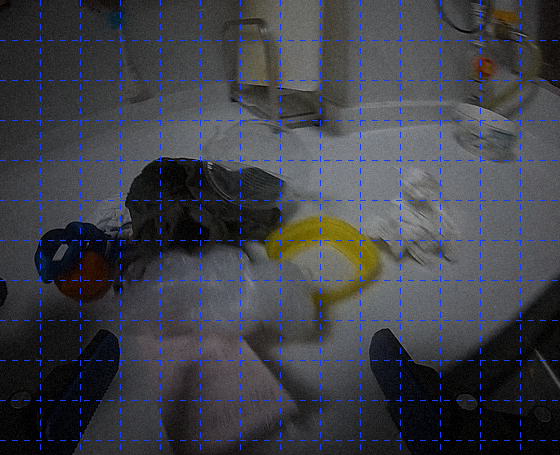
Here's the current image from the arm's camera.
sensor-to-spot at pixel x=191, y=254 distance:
15.2 cm
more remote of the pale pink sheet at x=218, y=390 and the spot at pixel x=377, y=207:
the spot at pixel x=377, y=207
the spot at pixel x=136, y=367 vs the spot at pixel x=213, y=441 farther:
the spot at pixel x=136, y=367
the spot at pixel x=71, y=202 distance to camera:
32.0 cm
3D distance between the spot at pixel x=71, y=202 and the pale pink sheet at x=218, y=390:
32.0 cm
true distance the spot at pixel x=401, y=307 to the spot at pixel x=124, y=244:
20.3 cm
